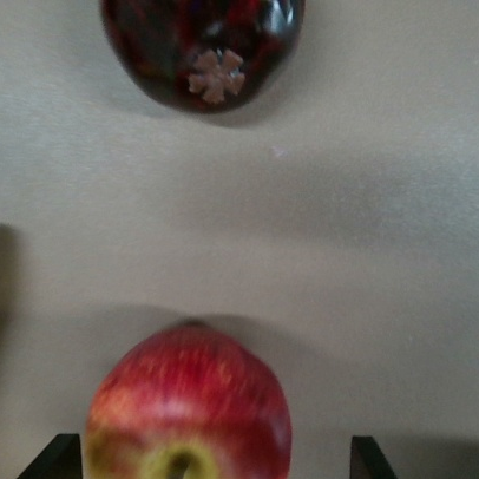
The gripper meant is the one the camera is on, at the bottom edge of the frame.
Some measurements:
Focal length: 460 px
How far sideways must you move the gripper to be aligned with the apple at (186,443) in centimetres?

0.7 to the left

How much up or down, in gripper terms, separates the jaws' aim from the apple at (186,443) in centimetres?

1.7 up

